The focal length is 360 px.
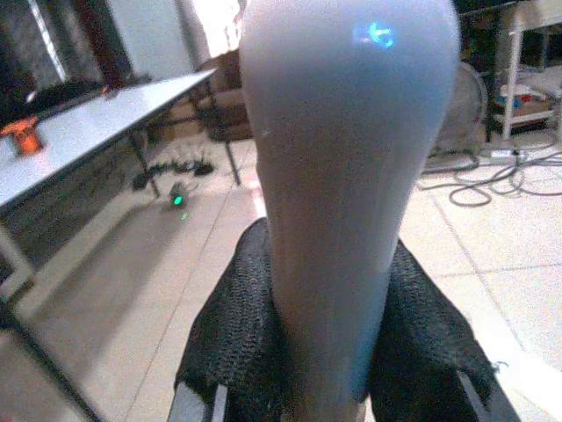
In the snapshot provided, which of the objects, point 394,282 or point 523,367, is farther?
point 523,367

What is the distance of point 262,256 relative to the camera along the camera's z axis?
0.069m

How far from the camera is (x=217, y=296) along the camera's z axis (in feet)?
0.233

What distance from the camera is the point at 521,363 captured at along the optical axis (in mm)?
839

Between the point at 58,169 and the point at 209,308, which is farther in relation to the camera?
the point at 58,169

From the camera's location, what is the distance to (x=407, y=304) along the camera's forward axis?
62 mm

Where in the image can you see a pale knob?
(347, 176)

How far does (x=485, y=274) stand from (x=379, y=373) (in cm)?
118.7

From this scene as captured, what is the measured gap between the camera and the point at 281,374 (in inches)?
2.43

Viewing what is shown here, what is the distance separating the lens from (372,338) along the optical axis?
2.45 inches

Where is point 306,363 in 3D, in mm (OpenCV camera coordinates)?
(4, 26, 62)

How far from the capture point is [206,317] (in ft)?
0.212

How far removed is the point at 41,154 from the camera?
941mm

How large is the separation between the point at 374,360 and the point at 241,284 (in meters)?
0.028

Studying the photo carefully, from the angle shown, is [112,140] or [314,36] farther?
[112,140]

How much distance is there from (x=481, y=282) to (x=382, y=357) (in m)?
1.160

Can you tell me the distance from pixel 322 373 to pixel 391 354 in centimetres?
1.2

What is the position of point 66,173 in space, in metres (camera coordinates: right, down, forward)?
(-0.483, -0.084, 0.789)
